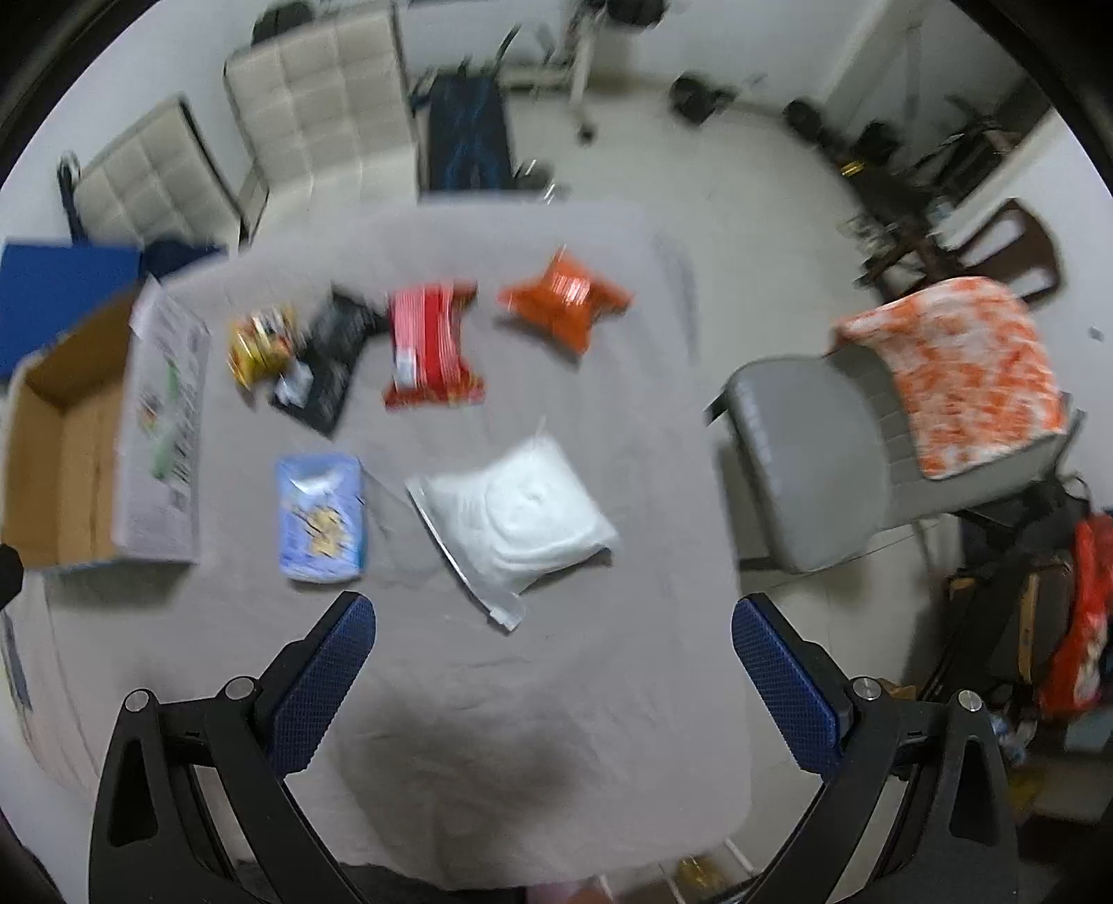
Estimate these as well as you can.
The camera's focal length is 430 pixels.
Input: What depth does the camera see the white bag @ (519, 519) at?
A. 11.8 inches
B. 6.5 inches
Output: A. 11.8 inches
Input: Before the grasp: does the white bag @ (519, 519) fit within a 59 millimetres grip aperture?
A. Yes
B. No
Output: B. No
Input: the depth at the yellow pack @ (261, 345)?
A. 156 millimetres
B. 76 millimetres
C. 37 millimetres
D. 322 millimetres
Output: D. 322 millimetres
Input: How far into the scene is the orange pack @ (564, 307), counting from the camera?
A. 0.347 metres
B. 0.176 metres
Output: A. 0.347 metres
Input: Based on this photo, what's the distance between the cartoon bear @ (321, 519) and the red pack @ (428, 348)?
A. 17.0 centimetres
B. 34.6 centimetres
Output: A. 17.0 centimetres
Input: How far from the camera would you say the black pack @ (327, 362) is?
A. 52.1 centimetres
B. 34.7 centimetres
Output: B. 34.7 centimetres
